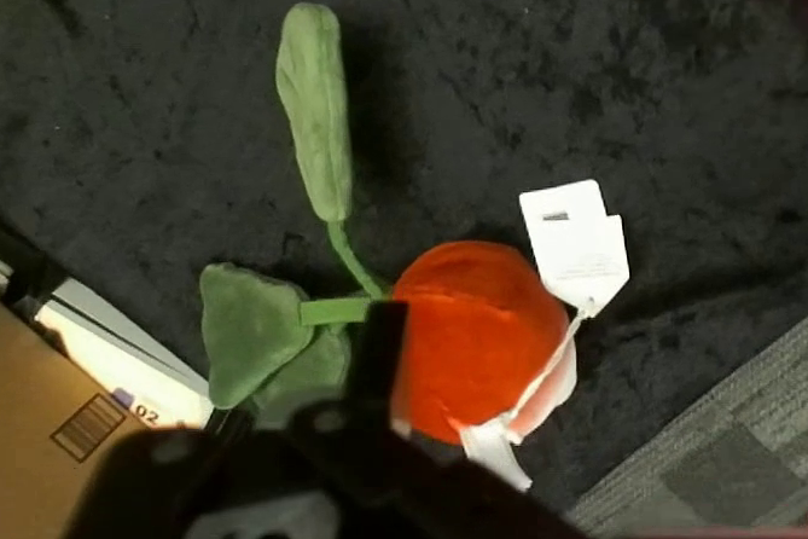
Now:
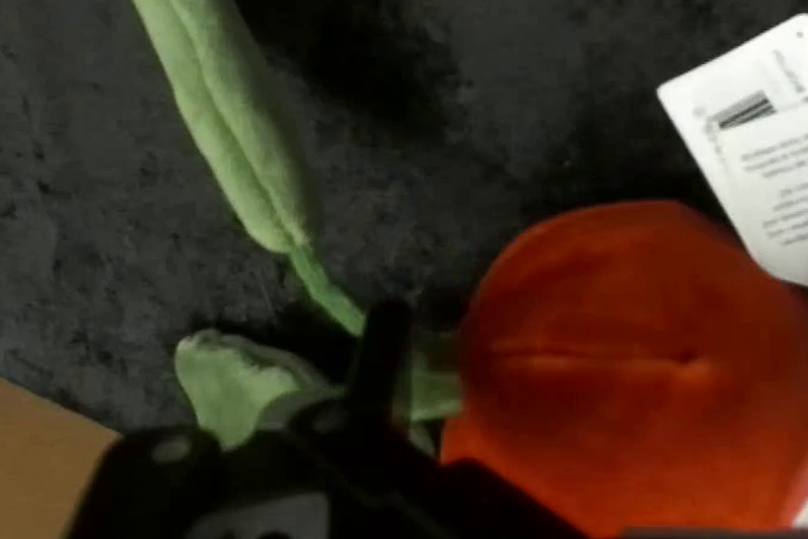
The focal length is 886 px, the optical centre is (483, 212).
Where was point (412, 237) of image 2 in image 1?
[371, 238]
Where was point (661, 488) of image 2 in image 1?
[480, 363]
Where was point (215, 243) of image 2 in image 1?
[251, 213]
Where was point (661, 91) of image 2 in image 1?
[521, 196]
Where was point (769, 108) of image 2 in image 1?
[566, 217]
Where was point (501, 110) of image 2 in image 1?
[441, 184]
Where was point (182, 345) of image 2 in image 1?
[210, 267]
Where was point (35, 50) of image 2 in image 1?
[193, 80]
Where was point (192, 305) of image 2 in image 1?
[221, 246]
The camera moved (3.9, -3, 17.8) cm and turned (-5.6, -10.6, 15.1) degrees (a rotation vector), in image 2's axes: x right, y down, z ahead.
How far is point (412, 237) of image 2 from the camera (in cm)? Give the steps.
Match in image 1: (371, 238)
Lens distortion: small
Corrected for the turn = (371, 238) rotated by (5.6, 10.6, -15.1) degrees = (533, 159)
Shift in x = 533 − 412 = 121 px
Pixels from centre = 533 − 483 = 50 px
Depth = (focal length × move right − pixels from centre × move ahead) / shift = (886 × 3.9 − 50 × 17.8) / 121 = (3455.4 − 890) / 121 = 2565.4 / 121 = 21.2 cm
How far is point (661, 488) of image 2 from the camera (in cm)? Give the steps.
Match in image 1: (480, 363)
Lens distortion: small
Corrected for the turn = (480, 363) rotated by (5.6, 10.6, -15.1) degrees = (672, 252)
Shift in y = 252 − 488 = -236 px
Pixels from centre = 252 − 212 = 40 px
Depth = (focal length × move down − pixels from centre × move ahead) / shift = (886 × (-3) − 40 × 17.8) / (-236) = (-2658 − 712) / (-236) = -3370 / (-236) = 14.3 cm
